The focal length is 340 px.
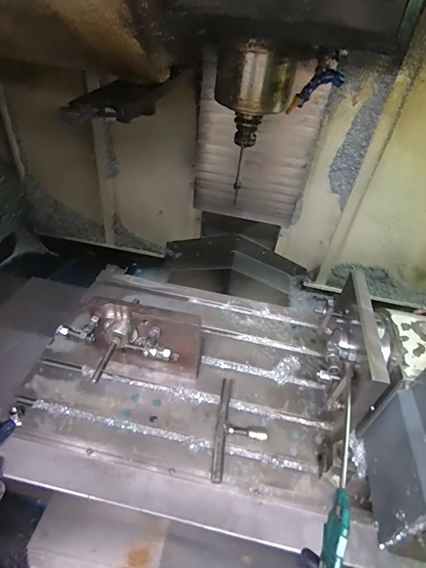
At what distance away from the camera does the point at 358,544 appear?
689 mm

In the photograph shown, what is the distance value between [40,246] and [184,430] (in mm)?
1499

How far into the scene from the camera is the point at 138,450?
742 millimetres

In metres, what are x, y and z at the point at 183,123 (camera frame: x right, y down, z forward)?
(-0.111, -0.599, 1.268)

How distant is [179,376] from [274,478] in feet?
1.024

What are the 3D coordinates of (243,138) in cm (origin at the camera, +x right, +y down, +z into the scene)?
(6.7, -32.3, 75.2)

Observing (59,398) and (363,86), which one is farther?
(363,86)

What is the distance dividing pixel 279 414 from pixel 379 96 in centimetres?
109.2

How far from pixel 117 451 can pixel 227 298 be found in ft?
1.743

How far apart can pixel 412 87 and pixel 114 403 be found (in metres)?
1.317

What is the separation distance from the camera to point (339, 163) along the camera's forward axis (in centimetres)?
131.1

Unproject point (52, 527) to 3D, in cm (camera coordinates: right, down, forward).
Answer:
(-40.6, 61.8, 86.0)

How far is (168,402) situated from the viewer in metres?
0.805

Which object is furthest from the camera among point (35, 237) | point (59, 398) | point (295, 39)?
point (35, 237)

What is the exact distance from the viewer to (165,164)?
1.428 m

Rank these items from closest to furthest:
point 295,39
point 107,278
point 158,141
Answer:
1. point 295,39
2. point 107,278
3. point 158,141

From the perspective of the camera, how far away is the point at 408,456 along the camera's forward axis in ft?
1.683

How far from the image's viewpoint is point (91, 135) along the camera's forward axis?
140.4 cm

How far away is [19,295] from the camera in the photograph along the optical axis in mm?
1084

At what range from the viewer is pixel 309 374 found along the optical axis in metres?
0.902

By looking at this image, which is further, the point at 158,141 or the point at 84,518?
the point at 158,141

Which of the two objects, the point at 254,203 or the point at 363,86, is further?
the point at 254,203

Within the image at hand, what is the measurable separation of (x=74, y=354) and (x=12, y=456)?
25.3 centimetres
